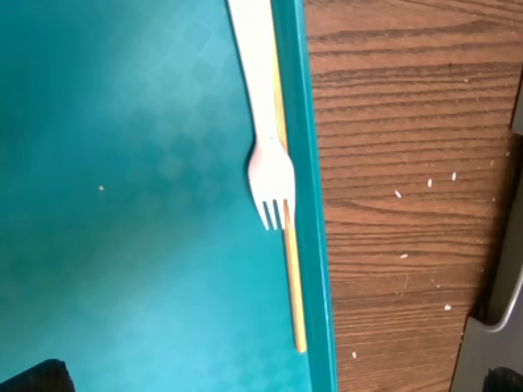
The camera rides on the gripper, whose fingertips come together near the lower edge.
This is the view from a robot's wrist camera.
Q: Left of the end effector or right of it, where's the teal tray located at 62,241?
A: left
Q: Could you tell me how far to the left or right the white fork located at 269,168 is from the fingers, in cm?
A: left by 0.5 cm
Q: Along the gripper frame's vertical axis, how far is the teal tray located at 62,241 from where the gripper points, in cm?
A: down by 3.3 cm
